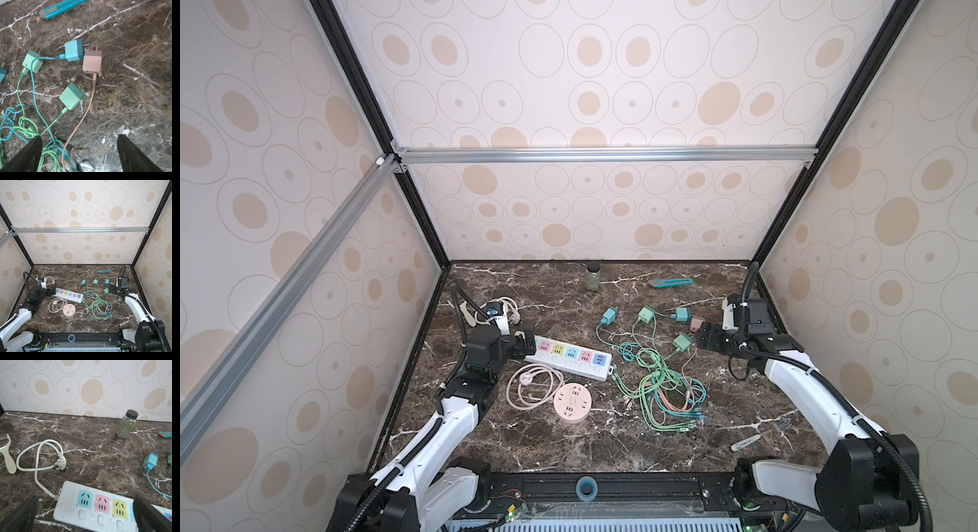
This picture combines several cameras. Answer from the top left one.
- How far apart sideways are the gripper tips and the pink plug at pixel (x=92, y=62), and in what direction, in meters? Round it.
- right by 0.03 meters
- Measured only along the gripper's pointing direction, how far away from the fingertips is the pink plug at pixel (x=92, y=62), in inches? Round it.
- 6 inches
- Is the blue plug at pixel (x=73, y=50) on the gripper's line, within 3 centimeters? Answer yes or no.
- no
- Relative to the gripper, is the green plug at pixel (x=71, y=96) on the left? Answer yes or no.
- yes
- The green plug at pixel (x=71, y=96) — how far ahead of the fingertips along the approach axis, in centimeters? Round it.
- 12 centimeters
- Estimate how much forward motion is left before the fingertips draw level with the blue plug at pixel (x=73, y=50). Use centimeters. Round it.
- 18 centimeters
